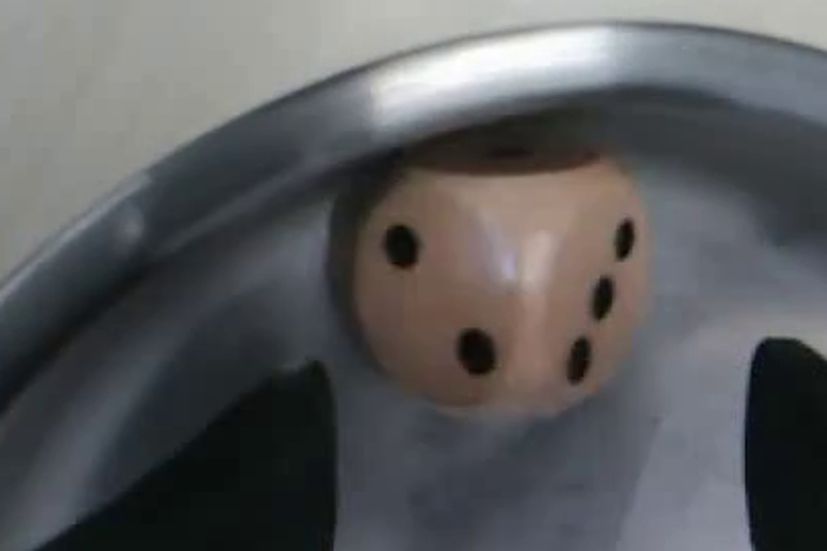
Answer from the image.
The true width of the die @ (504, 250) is 4 centimetres.
